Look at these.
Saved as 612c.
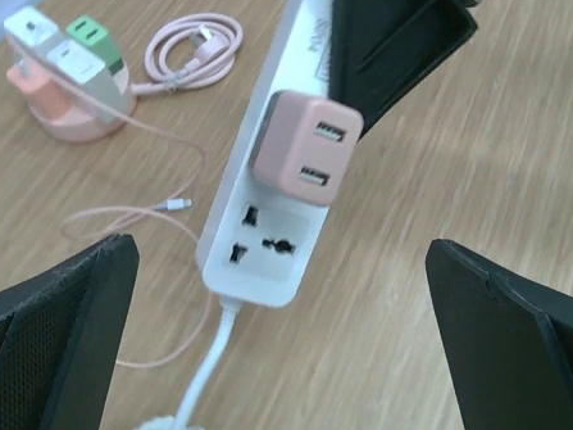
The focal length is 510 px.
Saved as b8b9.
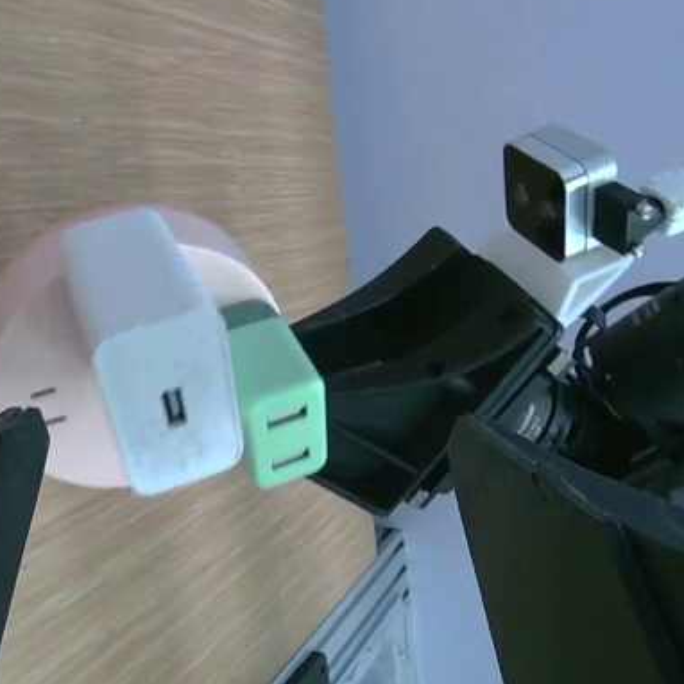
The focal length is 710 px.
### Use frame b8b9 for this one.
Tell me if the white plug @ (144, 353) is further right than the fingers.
No.

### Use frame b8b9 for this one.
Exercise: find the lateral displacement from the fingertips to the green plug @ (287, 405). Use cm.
1.1 centimeters right.

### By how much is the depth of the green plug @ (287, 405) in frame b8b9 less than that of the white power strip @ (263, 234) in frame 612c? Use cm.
3.6 centimeters.

